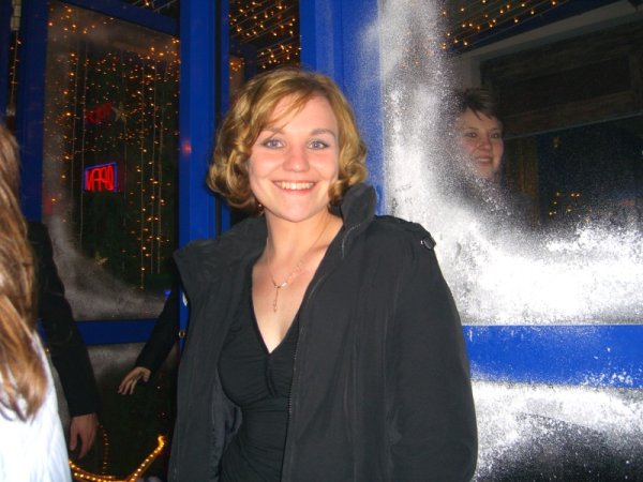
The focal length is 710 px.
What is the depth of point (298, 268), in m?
1.055
